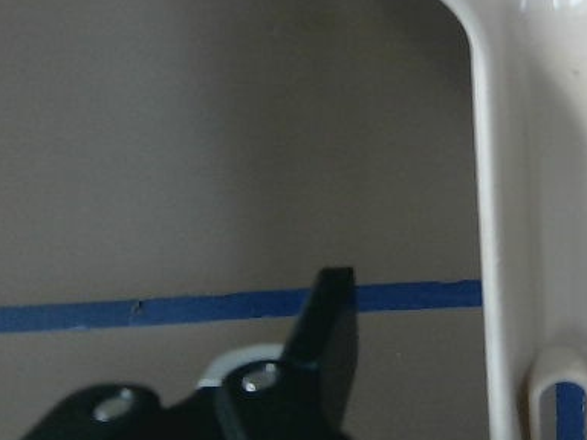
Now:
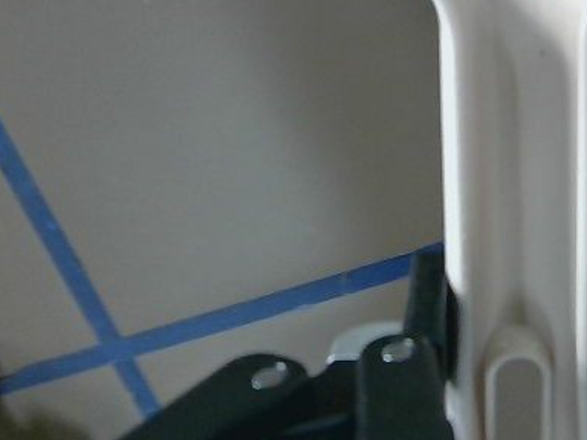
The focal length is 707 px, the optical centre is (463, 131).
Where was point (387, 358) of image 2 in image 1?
on the gripper
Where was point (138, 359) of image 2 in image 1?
out of view
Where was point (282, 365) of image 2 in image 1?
on the gripper
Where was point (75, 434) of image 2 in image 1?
out of view
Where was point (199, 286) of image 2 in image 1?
out of view
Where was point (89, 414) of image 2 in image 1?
out of view
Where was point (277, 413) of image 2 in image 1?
on the gripper
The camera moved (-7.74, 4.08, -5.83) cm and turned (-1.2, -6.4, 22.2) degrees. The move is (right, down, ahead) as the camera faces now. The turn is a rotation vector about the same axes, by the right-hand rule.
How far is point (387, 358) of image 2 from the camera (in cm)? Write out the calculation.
Same point in image 1: it moves with the camera, so can't triangulate
Estimated depth ≈ 10.3 cm
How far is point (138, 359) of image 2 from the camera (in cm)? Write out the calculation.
Same point in image 1: out of view, so can't triangulate
Estimated depth ≈ 30.2 cm
